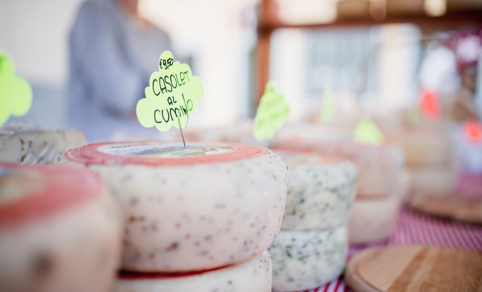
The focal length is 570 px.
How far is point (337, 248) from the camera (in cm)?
67.3
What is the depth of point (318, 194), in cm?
64.3
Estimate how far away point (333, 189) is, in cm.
65.1
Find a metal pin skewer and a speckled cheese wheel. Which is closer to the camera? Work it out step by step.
Metal pin skewer: pixel (180, 124), depth ≈ 57.8 cm
Speckled cheese wheel: pixel (191, 202), depth ≈ 44.2 cm
Compare the depths: 44.2 < 57.8
Closer: speckled cheese wheel
